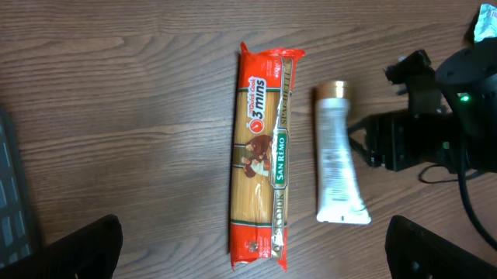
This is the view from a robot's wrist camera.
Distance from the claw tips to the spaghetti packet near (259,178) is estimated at 9 in.
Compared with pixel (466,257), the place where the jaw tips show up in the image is higher.
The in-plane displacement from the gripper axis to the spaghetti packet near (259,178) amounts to 1 in right and 5 in down.
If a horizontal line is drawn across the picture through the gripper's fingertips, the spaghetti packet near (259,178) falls above it.
